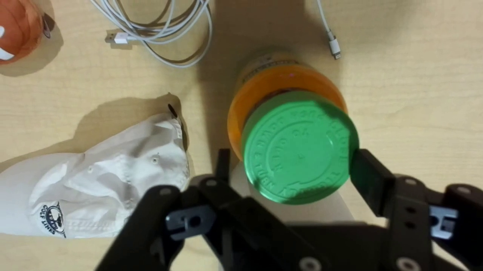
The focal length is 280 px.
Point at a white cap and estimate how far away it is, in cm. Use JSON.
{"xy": [124, 177], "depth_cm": 29.8}
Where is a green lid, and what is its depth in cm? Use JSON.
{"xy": [300, 150], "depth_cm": 15.8}
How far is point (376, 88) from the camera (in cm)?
33.4
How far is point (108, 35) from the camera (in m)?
0.306
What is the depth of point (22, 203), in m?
0.345
